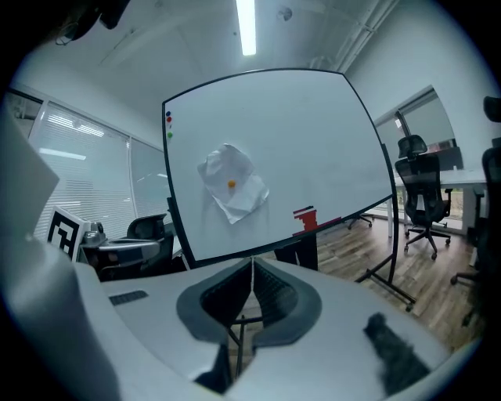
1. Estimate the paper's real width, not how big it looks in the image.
20.2 cm
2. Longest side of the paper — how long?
28.6 cm
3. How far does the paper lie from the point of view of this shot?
46.3 cm
